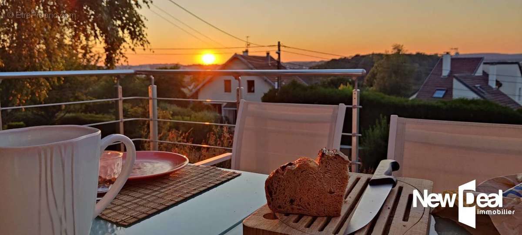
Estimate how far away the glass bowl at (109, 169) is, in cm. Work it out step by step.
Opposite edges: (109, 150), (105, 192)
Physical size ≈ 8.7 cm
Size in pixels = √((109 - 105)² + (192 - 150)²) = 42 px
Focal length ≈ 410 px
Depth = focal length × physical size / size in pixels = 410 × 8.7 / 42 = 84.9 cm
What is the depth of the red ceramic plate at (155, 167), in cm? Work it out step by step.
Opposite edges: (133, 165), (189, 160)
Physical size ≈ 14.2 cm
Size in pixels = √((189 - 133)² + (165 - 160)²) = 56 px
Depth = focal length × physical size / size in pixels = 410 × 14.2 / 56 = 104.0 cm
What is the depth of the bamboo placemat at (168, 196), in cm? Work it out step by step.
Opposite edges: (101, 219), (217, 167)
Physical size ≈ 26.5 cm
Size in pixels = √((217 - 101)² + (219 - 167)²) = 127 px
Depth = focal length × physical size / size in pixels = 410 × 26.5 / 127 = 85.6 cm
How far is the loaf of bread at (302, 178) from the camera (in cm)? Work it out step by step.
Opposite edges: (264, 182), (348, 182)
Physical size ≈ 13.3 cm
Size in pixels = 348 - 264 = 84 px
Depth = focal length × physical size / size in pixels = 410 × 13.3 / 84 = 64.9 cm
